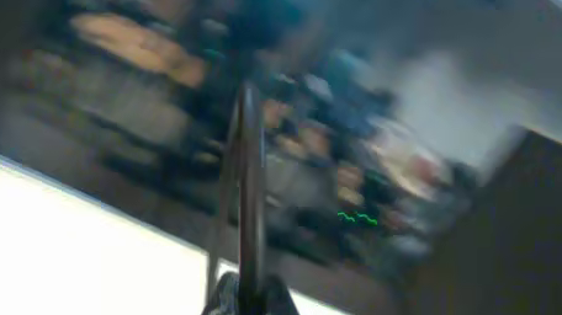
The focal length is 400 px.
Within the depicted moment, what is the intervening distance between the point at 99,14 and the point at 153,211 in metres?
1.152

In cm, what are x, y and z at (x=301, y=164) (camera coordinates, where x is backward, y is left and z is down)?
(-248.7, -12.0, 4.1)

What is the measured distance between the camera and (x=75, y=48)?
212.9 centimetres

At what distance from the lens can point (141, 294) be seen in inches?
26.72

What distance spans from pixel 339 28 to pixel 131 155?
1.449 metres

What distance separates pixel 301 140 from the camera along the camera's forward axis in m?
2.473

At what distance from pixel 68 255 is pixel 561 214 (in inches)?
76.60

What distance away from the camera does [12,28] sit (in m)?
1.843

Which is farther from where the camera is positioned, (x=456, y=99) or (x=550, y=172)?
(x=456, y=99)

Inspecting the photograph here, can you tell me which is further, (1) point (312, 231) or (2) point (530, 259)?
(1) point (312, 231)

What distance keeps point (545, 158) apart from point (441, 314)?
86.3 centimetres

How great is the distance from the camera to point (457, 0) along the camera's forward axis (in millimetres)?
2612

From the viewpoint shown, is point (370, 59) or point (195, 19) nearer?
point (195, 19)

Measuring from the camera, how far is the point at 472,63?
270.7 cm

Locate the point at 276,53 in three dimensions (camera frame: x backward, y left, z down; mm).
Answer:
(-2319, 29, -605)

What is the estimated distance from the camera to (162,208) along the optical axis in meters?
2.280

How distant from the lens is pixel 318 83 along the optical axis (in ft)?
7.990
